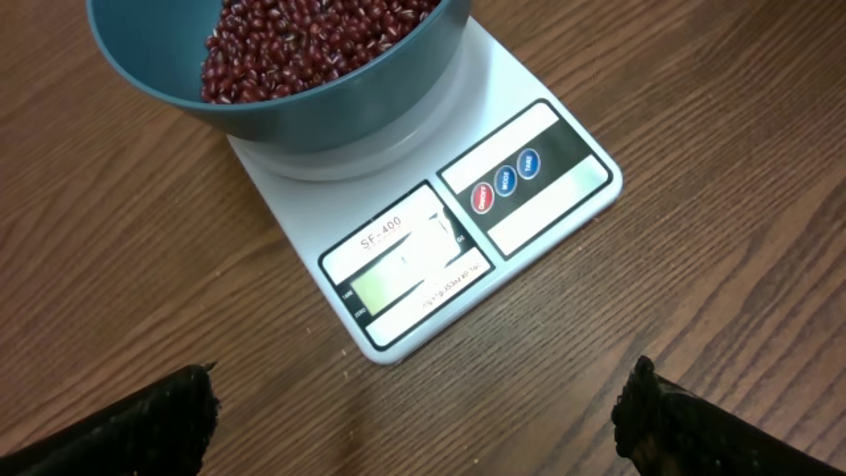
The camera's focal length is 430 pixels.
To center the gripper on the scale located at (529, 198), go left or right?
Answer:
right
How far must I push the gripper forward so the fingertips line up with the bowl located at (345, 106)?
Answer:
0.093 meters
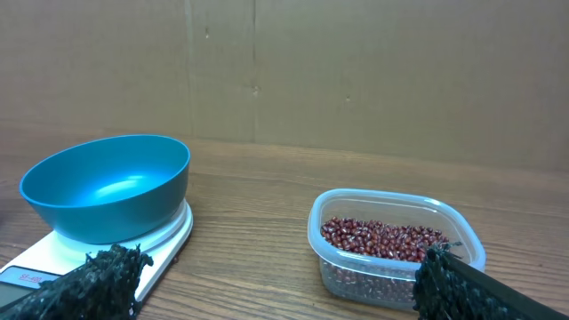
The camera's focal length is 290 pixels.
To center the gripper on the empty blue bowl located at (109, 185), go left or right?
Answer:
left
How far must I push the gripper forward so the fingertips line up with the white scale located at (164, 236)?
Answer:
0.182 meters
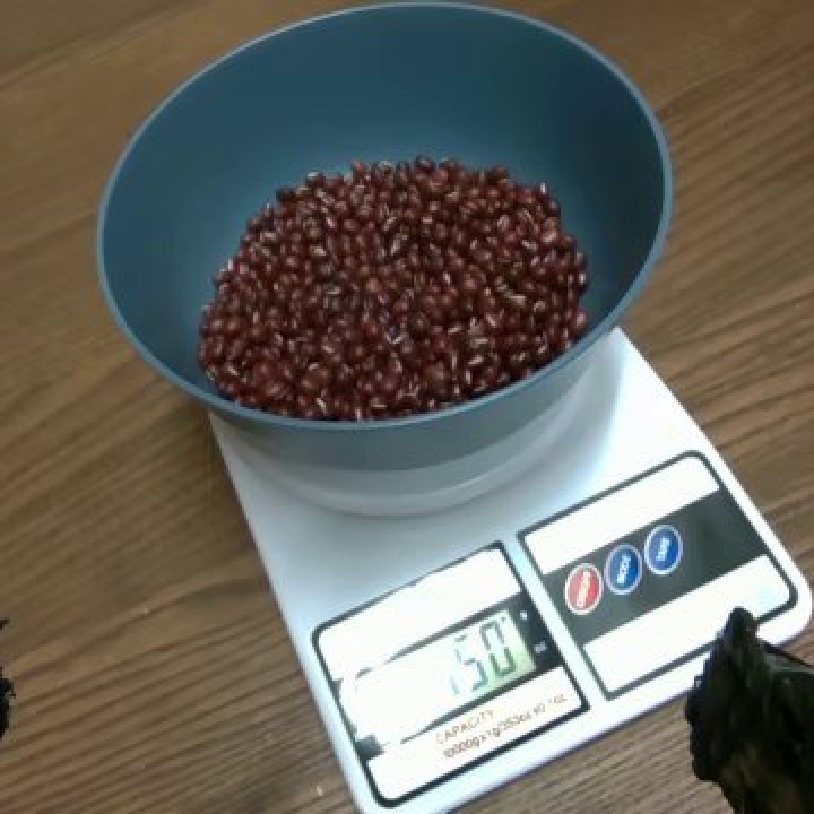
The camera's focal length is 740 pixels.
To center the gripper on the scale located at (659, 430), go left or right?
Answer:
right
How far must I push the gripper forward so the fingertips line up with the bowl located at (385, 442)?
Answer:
0.093 meters
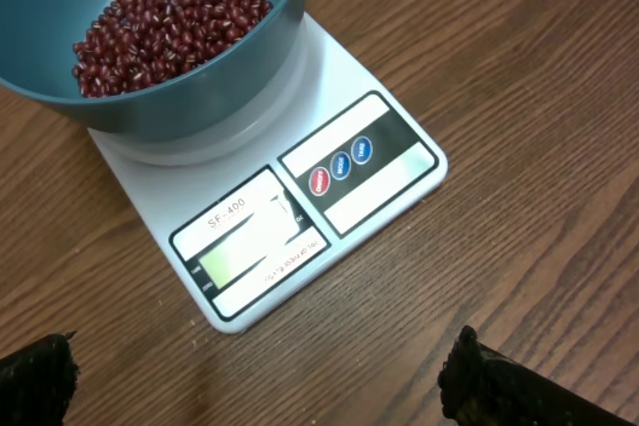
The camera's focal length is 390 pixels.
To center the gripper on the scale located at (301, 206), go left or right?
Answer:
right
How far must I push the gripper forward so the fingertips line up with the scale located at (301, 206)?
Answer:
0.118 meters
